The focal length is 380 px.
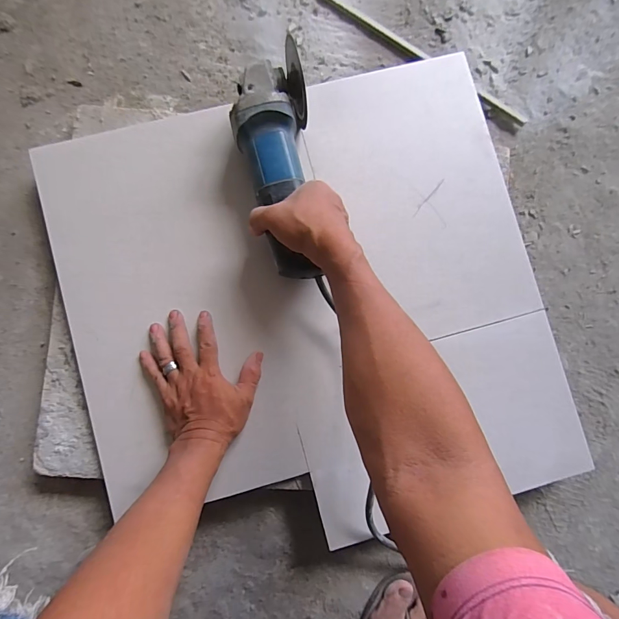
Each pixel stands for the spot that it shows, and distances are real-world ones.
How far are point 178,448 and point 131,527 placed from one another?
0.10 metres

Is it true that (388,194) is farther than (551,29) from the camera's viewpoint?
No

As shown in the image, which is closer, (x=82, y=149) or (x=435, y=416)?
(x=435, y=416)

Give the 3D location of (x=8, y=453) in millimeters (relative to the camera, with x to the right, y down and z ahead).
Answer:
(-397, 190, 482)

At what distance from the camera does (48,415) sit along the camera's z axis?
1.521 ft

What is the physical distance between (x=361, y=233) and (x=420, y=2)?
0.37m

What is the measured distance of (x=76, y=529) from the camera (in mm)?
481

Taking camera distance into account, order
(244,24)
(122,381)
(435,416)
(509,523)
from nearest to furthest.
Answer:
(509,523) → (435,416) → (122,381) → (244,24)

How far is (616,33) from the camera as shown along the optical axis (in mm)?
586

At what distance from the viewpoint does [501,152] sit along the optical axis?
0.54 meters

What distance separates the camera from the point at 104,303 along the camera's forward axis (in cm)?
46.9

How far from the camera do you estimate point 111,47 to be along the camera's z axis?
539 millimetres

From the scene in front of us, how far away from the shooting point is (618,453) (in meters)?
0.54

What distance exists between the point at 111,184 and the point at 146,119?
103mm

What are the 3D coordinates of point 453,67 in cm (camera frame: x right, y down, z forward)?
(19.6, -33.0, 53.3)

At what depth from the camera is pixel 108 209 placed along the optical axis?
483 mm

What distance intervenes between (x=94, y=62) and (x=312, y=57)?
0.31m

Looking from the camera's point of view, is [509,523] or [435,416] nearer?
[509,523]

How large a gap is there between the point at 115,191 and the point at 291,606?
59.3cm

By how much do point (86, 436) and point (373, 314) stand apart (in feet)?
1.29

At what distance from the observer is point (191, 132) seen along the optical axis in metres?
0.50

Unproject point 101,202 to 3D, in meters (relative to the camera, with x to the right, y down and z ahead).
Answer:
(-0.267, -0.136, 0.482)

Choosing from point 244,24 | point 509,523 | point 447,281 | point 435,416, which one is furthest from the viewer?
point 244,24
